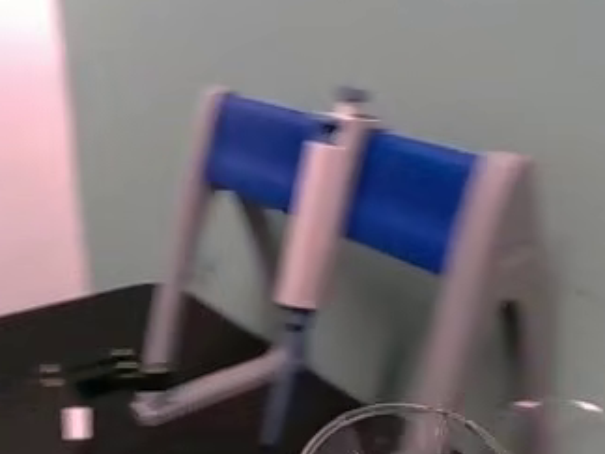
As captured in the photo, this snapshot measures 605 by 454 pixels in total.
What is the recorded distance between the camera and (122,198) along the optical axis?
1.00 metres

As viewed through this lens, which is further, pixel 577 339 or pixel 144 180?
pixel 144 180

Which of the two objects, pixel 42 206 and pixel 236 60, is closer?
pixel 236 60

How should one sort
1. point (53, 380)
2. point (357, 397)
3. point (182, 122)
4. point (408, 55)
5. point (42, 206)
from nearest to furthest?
point (53, 380) → point (408, 55) → point (357, 397) → point (182, 122) → point (42, 206)

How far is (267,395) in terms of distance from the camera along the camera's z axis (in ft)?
2.18

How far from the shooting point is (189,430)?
612 mm

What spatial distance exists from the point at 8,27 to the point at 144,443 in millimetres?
660

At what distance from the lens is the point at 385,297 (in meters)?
0.61

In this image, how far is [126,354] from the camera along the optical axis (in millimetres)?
442

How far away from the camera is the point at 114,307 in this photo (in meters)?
0.84

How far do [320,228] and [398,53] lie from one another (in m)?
0.17

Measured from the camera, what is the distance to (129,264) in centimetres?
102.6

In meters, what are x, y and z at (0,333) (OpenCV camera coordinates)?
(-0.305, 0.109, 0.771)

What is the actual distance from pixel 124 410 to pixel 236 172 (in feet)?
0.79

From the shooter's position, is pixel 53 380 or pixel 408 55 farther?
pixel 408 55

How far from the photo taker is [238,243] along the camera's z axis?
2.583 feet

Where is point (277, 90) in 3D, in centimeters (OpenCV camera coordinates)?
(-2.1, -12.2, 67.6)

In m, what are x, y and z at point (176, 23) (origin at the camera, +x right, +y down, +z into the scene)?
(-0.130, -0.212, 0.798)

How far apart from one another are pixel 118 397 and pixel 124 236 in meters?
0.39

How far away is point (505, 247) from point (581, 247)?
0.310ft

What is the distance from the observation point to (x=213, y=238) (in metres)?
0.82

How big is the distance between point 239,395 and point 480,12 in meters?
0.39

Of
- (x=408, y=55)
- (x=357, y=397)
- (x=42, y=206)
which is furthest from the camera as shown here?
(x=42, y=206)
